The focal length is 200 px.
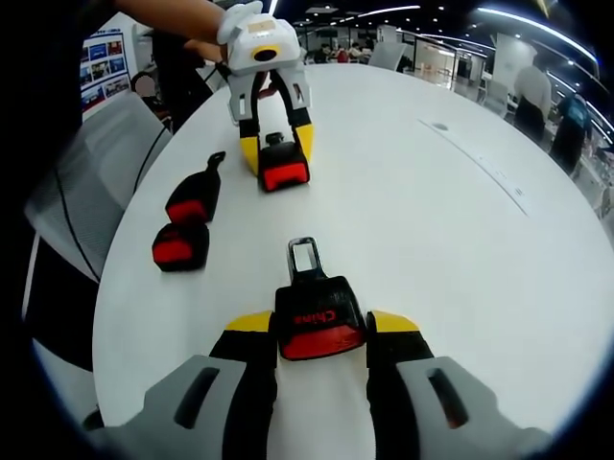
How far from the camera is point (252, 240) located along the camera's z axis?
175 mm

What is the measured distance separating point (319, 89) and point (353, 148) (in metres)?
0.427

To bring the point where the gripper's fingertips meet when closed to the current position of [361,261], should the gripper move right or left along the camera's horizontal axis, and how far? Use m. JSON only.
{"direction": "right", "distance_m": 0.034}

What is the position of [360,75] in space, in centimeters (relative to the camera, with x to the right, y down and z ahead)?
(22.2, -71.5, 74.3)

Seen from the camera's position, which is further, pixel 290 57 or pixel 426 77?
pixel 426 77

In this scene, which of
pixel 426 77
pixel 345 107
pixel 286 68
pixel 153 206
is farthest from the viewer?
pixel 426 77

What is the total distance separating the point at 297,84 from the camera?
0.647ft

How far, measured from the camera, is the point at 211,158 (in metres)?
0.274

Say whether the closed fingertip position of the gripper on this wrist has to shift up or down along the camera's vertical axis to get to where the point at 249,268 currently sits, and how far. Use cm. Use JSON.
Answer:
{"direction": "up", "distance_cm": 2.8}

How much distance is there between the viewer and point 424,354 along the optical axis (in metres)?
0.061

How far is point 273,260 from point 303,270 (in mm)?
32

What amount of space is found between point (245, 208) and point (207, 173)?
2.59 inches

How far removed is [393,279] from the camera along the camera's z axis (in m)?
0.141

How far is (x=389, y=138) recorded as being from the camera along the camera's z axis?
0.297 meters

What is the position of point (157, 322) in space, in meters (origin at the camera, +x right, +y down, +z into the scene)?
(-0.133, 0.082, 0.121)

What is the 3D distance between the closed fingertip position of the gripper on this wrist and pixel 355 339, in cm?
3.4

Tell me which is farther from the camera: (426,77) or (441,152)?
(426,77)

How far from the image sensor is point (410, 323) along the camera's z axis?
0.279 ft

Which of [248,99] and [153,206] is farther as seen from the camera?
[153,206]

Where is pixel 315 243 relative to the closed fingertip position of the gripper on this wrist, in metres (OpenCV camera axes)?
(-0.002, -0.049, 0.032)

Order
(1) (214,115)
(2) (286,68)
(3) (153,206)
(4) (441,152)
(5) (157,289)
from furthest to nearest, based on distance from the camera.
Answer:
(1) (214,115) → (4) (441,152) → (3) (153,206) → (2) (286,68) → (5) (157,289)

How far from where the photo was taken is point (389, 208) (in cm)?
19.0

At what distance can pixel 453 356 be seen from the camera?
3.69 inches

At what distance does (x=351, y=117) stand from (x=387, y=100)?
201 millimetres

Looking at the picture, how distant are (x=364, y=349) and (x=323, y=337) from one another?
3.5 cm

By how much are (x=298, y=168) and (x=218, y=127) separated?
33.6 centimetres

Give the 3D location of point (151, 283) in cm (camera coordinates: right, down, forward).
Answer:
(-15.9, 5.5, 14.7)
